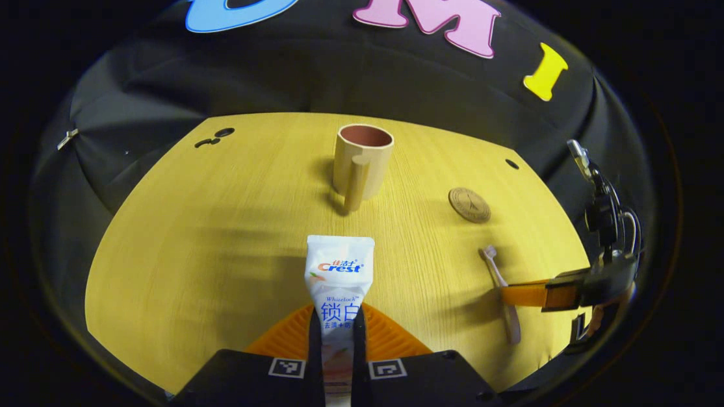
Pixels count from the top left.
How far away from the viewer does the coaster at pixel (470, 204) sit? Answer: 35.4 centimetres
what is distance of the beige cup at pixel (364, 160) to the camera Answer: 21.8 centimetres
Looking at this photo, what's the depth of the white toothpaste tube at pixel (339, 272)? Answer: 12.0 centimetres
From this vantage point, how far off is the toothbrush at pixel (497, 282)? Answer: 24.2 centimetres
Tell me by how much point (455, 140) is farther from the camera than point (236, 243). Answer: 31.6 centimetres
